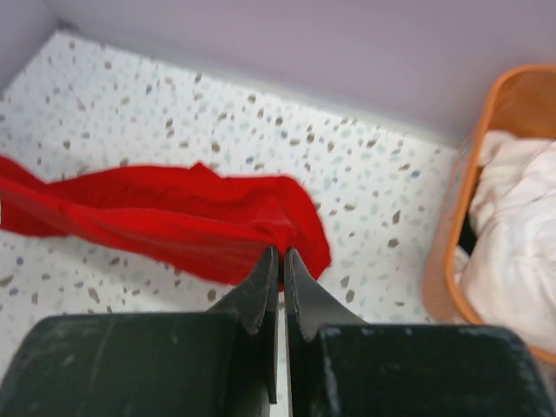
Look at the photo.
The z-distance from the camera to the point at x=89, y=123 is 67.5 centimeters.
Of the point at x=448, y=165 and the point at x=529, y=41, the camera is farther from the point at x=448, y=165.
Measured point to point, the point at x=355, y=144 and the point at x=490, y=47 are 24.4 centimeters apart.
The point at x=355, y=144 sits 62.5 centimeters from the camera.
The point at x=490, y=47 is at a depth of 47.1 centimeters.
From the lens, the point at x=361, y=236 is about 56.0 centimeters away.
